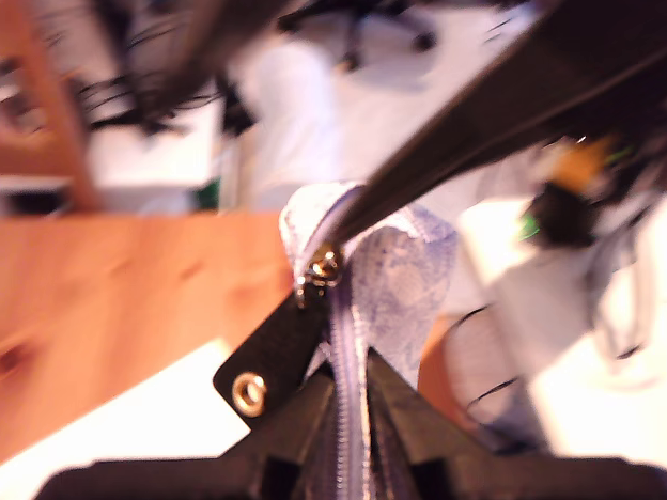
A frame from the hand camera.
Prompt: Is the spot at pixel (336, 352) nearer than 4.8 centimetres to the camera or not? Reply YES or NO.
Response: NO.

Prompt: Depth reading at the spot at pixel (136, 133) (cm)?
Response: 113.4 centimetres.

Prompt: What's the camera depth reading for the spot at pixel (414, 56) (cm)?
Response: 227.2 centimetres.

Prompt: What's the depth of the spot at pixel (293, 171) in this frame (cm)?
Response: 136.6 centimetres.

Prompt: In three-dimensional space, how far apart are the spot at pixel (153, 436) and the spot at pixel (414, 56) (cm)?
Response: 224.7 centimetres.

Prompt: Measure the spot at pixel (293, 171) to the spot at pixel (229, 267), straight line. Give it in cm.
Response: 95.3 centimetres.

Prompt: the depth at the spot at pixel (153, 436) (cm)?
Response: 34.3 centimetres.

